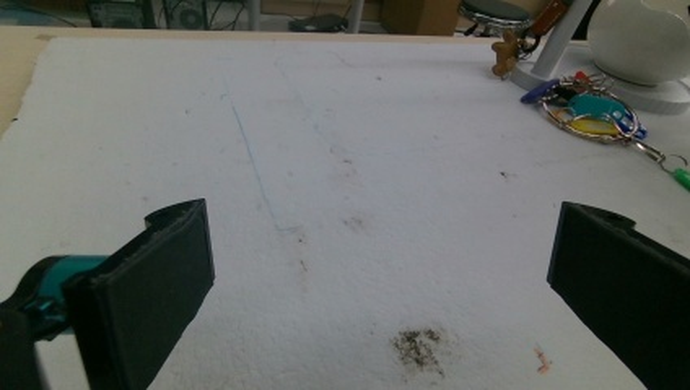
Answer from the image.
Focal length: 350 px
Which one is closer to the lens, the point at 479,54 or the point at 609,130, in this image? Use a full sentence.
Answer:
From the camera's viewpoint, the closer of the point at 479,54 and the point at 609,130 is the point at 609,130.
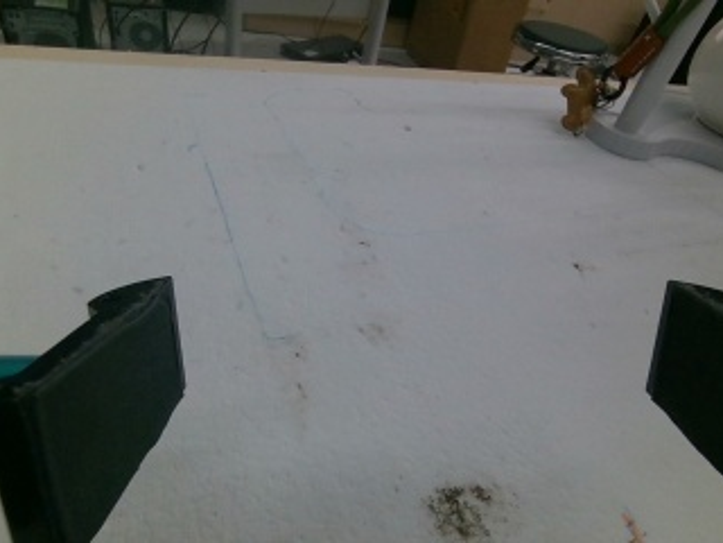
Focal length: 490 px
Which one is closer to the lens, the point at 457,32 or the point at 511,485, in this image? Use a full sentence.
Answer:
From the camera's viewpoint, the closer of the point at 457,32 and the point at 511,485 is the point at 511,485.
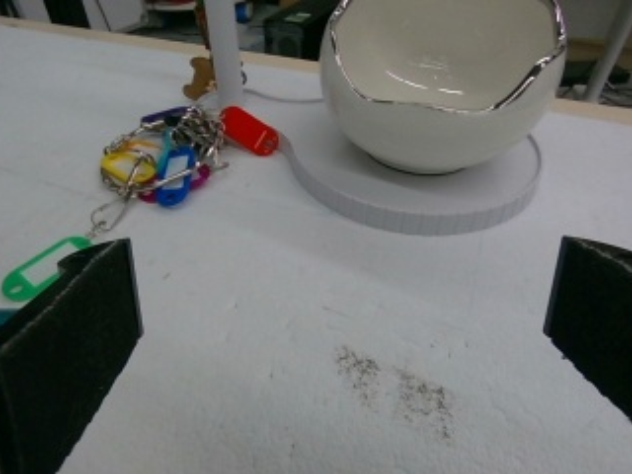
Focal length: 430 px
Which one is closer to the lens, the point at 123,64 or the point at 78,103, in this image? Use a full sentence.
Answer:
From the camera's viewpoint, the closer of the point at 123,64 and the point at 78,103 is the point at 78,103.
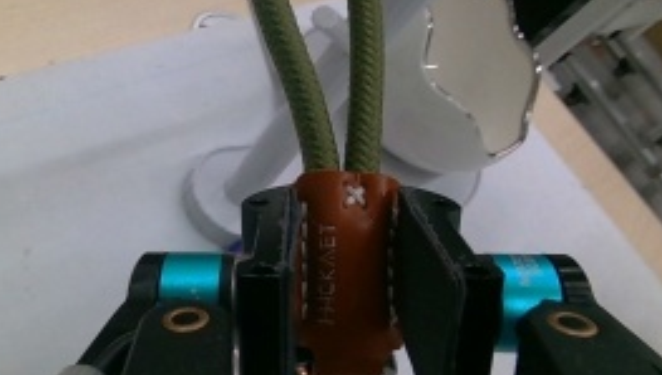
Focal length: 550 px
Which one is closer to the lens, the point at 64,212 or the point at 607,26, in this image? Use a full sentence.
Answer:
From the camera's viewpoint, the closer of the point at 64,212 and the point at 607,26 is the point at 64,212.
